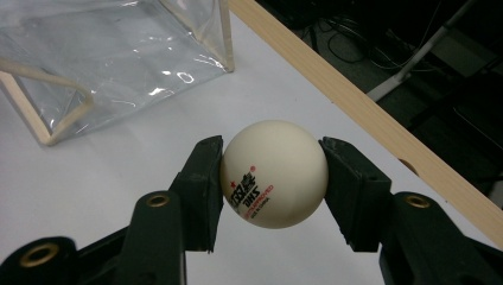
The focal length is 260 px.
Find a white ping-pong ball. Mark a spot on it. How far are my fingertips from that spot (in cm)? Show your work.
Where the fingertips would meet: pixel (271, 157), depth: about 11.2 cm
White ping-pong ball: pixel (273, 166), depth: about 7.5 cm
Forward = object depth - fingertip depth = 7.5 - 11.2 = -3.7 cm
Right of the fingertips: about -0.2 cm
Down from the fingertips: about 0.1 cm
Distance = sqrt(forward^2 + right^2 + down^2) = sqrt((-3.7)^2 + (-0.2)^2 + 0.1^2) = 3.7 cm
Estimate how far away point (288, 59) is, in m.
0.452
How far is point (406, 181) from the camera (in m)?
0.340
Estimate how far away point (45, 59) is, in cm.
31.9
